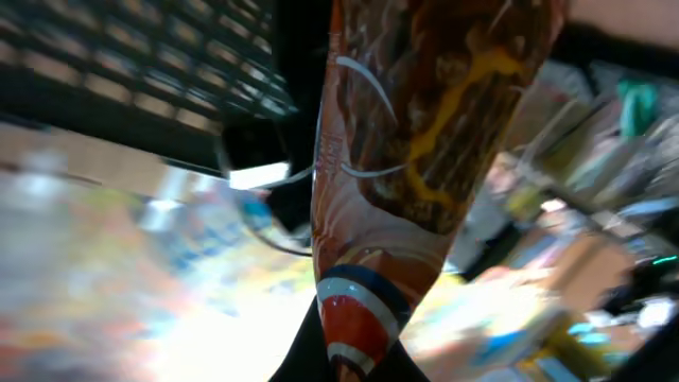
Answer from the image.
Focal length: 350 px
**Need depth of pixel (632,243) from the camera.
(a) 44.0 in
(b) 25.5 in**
(a) 44.0 in

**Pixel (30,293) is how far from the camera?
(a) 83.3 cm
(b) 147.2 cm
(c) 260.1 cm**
(a) 83.3 cm

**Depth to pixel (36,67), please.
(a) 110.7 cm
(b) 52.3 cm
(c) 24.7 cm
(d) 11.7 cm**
(c) 24.7 cm

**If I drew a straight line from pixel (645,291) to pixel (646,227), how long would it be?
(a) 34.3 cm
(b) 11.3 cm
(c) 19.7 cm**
(c) 19.7 cm

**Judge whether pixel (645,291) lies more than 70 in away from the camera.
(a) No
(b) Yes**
(a) No

